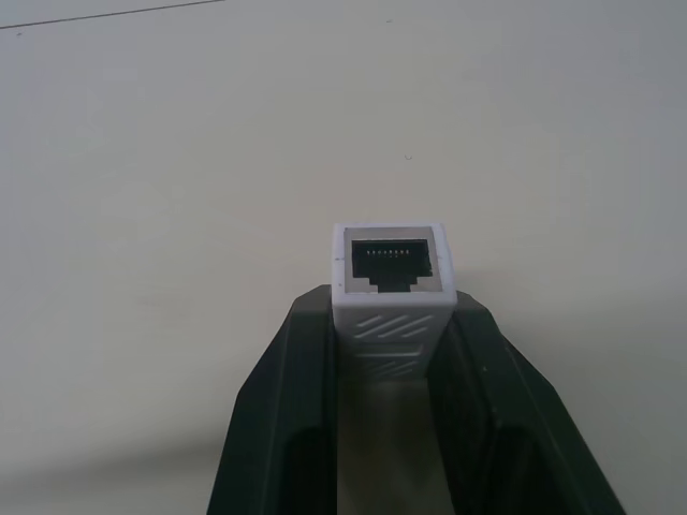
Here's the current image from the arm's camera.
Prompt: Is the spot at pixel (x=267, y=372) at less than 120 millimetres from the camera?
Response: Yes

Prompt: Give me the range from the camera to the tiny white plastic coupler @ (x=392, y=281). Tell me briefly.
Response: It's roughly 74 millimetres from the lens.

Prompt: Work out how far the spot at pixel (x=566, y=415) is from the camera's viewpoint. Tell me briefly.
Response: The camera is 62 millimetres from the spot at pixel (x=566, y=415).

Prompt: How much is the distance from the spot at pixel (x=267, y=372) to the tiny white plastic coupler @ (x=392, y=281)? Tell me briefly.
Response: ~26 millimetres

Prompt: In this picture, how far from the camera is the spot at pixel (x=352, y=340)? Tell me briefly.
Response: Looks like 81 millimetres.

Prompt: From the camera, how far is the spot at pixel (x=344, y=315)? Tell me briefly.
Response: I'd say 74 millimetres.

